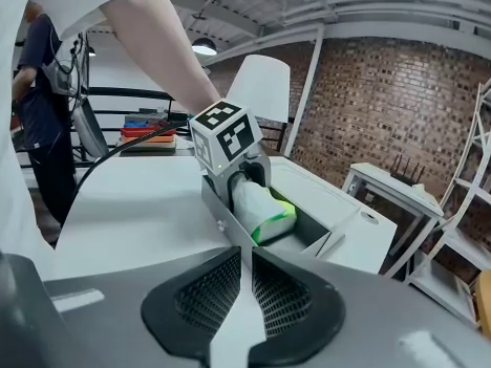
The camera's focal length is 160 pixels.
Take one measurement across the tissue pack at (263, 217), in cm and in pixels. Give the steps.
Real span ≈ 11.8 cm
Endpoints: (231, 195), (285, 232)
Span in pixels = √((285 − 231)² + (232 − 195)²) = 65 px
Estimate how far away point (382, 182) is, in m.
1.017
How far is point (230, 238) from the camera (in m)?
0.251
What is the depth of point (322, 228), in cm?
23.6
